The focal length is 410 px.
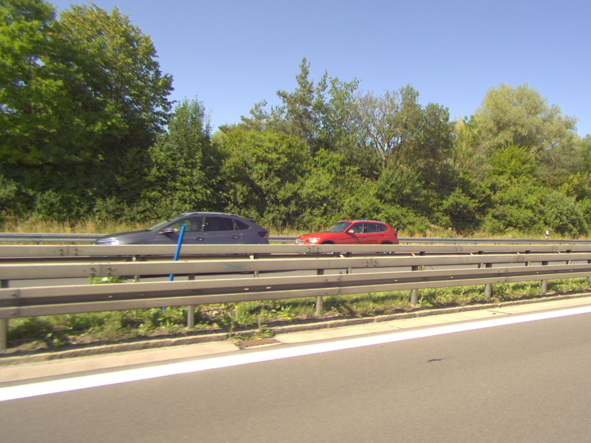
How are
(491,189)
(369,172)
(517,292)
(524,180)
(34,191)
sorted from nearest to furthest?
(517,292) < (34,191) < (369,172) < (491,189) < (524,180)

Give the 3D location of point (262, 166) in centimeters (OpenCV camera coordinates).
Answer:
(-203, -336, 2669)

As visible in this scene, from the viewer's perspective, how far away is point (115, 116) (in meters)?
22.8

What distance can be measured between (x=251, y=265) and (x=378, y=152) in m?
28.4

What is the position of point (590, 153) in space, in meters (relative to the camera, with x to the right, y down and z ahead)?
(37.34, -8.34, 48.71)

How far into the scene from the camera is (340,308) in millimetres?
6579

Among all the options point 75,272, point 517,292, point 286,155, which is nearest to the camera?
point 75,272

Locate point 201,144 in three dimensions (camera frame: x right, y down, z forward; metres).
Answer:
(-5.40, -4.34, 24.83)

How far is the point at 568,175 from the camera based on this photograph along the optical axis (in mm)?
44120

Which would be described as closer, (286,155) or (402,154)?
(286,155)

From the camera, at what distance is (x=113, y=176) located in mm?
22926

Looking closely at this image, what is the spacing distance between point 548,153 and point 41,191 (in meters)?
48.5

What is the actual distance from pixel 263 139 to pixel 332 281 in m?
21.6

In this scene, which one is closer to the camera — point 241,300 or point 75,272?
point 75,272

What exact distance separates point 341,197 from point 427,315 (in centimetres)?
2200

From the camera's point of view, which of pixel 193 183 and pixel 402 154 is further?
pixel 402 154

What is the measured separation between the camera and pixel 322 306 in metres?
6.66

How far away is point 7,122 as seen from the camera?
2041 centimetres

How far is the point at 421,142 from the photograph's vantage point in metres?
31.6

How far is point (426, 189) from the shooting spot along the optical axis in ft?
108

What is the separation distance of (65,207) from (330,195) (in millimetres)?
15199

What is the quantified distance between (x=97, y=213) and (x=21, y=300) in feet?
61.7

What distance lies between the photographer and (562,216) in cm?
3828
